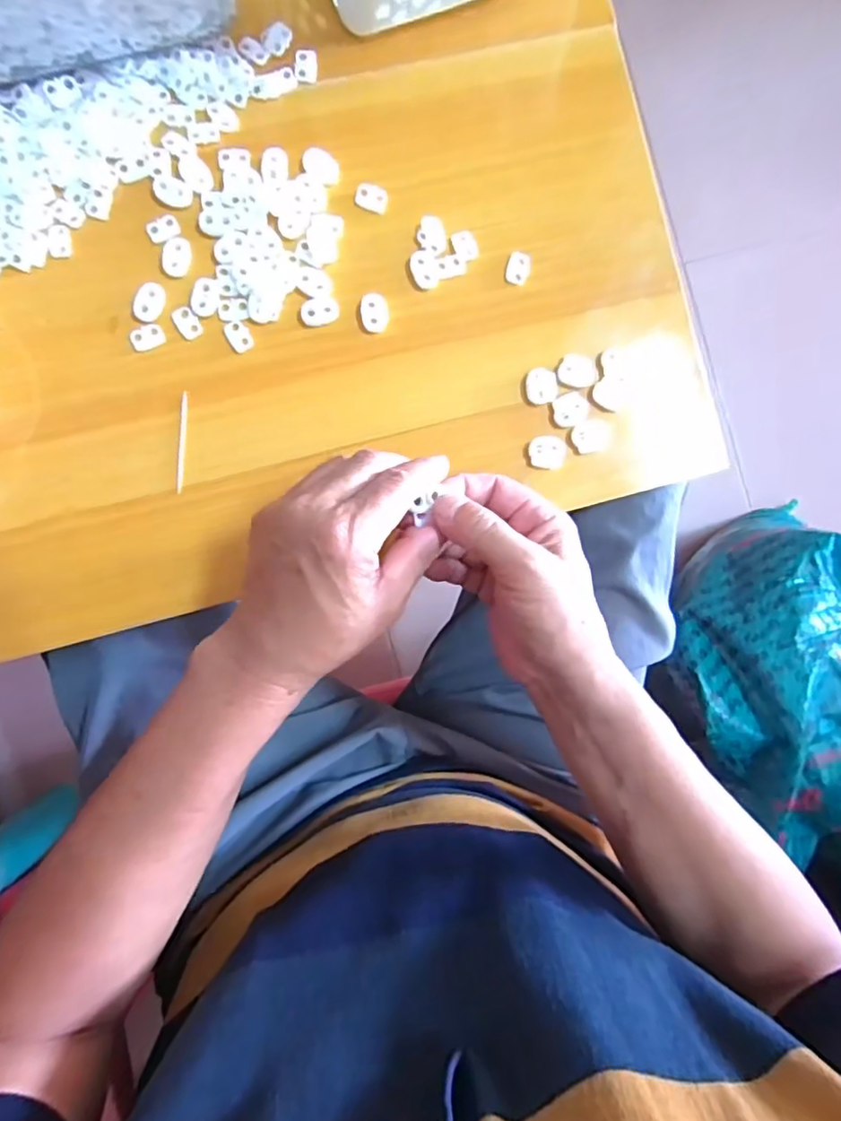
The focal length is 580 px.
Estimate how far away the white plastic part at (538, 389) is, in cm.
37.0
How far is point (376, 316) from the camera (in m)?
0.359
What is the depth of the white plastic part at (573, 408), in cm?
37.1
